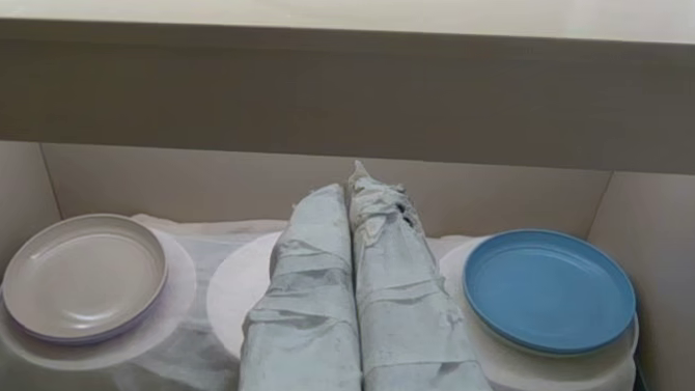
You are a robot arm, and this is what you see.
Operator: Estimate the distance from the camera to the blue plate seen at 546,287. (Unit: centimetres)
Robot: 81.7 cm
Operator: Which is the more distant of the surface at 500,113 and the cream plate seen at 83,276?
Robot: the cream plate seen at 83,276
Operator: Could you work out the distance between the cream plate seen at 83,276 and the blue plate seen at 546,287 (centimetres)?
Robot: 55.7 cm
